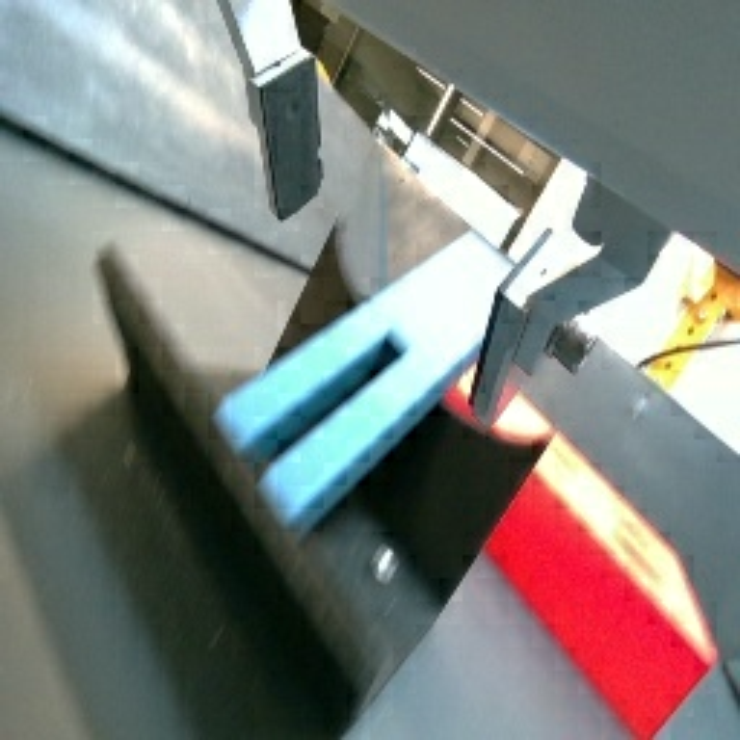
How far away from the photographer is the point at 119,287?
0.130 m

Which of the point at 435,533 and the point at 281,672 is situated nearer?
the point at 281,672

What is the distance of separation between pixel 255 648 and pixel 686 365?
0.630m

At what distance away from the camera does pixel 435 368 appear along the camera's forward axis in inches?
6.75

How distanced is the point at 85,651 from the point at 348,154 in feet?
1.896

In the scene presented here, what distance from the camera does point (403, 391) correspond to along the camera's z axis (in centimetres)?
16.2

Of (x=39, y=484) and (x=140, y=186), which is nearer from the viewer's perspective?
(x=39, y=484)

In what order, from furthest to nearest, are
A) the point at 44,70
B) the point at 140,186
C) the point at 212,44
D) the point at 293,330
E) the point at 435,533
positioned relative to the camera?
1. the point at 212,44
2. the point at 140,186
3. the point at 44,70
4. the point at 293,330
5. the point at 435,533

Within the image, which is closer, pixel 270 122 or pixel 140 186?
pixel 270 122

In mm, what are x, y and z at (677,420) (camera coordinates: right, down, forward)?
(365, 44, 516)

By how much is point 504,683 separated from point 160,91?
0.364m

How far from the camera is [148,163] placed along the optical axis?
32.1 centimetres

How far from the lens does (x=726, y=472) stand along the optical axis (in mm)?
488

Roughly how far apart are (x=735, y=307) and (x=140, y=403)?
640 mm

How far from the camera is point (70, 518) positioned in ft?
0.373

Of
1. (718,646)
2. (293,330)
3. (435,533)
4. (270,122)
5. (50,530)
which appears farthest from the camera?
(718,646)

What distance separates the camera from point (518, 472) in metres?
0.170

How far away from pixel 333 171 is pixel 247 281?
0.887 feet

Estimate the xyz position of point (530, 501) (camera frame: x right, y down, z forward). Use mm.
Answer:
(97, 57, 260)

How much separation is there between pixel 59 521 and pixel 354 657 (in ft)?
0.258

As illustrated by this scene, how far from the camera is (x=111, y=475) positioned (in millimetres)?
132

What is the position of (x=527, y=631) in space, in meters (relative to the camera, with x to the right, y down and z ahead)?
(0.087, 0.103, 0.234)

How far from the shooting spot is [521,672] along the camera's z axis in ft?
0.665
